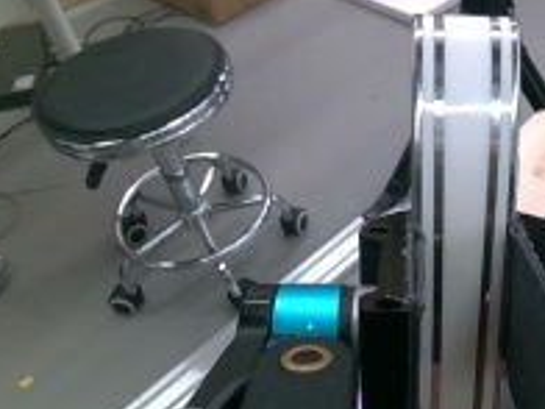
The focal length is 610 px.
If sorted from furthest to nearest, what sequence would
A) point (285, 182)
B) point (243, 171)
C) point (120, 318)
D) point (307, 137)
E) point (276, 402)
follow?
point (307, 137)
point (285, 182)
point (243, 171)
point (120, 318)
point (276, 402)

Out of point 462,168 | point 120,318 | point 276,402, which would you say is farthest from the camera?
point 120,318

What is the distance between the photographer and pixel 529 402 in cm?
8.0

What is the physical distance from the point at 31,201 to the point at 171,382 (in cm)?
69.0

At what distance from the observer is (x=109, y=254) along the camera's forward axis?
1.43 m

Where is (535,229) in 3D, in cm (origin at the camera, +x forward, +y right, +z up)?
(9.7, 4.5, -0.4)

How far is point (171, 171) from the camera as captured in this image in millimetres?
1206

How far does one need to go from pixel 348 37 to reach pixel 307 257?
2.963 ft

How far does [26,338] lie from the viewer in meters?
1.31

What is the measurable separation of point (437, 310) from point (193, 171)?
1.36 metres

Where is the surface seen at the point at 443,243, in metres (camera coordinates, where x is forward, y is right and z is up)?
(0.089, 0.026, -0.006)

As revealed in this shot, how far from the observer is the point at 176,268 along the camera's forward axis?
1.18m

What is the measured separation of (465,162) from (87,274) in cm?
138.6

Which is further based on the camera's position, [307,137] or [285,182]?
[307,137]

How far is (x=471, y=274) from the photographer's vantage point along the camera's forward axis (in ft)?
0.29

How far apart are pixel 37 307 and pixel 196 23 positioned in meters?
1.18

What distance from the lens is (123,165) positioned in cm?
165.8

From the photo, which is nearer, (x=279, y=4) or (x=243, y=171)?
(x=243, y=171)

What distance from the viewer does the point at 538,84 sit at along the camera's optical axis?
120.2 centimetres

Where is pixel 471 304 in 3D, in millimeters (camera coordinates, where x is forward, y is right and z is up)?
(90, 31, -16)

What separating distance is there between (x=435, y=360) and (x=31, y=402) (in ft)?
4.08

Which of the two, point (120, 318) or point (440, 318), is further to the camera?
point (120, 318)

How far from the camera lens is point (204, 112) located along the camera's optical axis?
3.312ft
